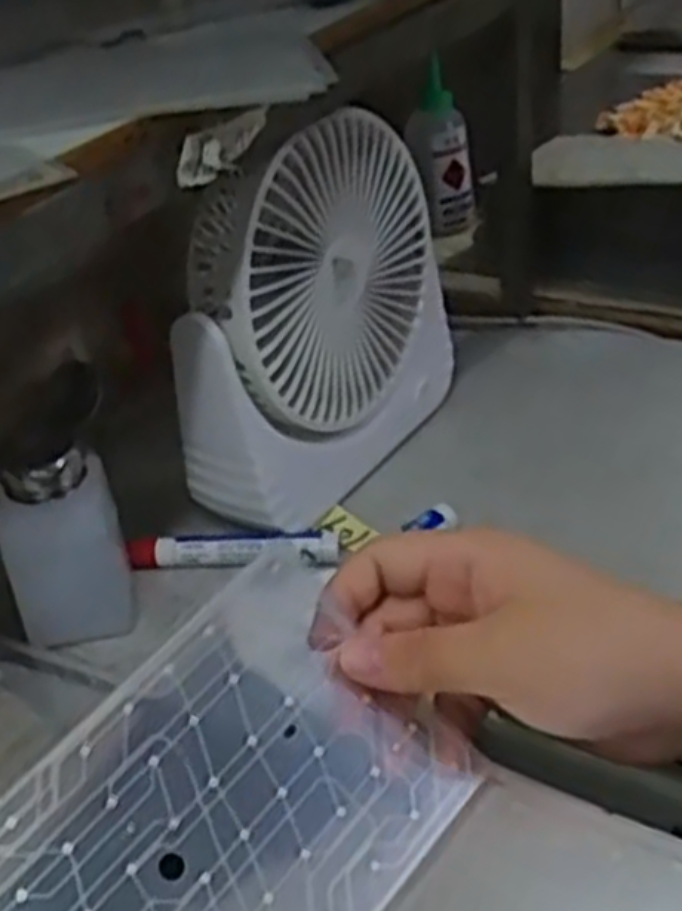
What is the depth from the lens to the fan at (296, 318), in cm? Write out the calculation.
Edge pixels: (310, 124), (310, 527)
Real size across the view ≈ 22.4 cm
Size in the image = 527 - 124 = 403 px
Focal length ≈ 1090 px
Depth = focal length * real size / size in the image = 1090 * 22.4 / 403 = 60.6 cm
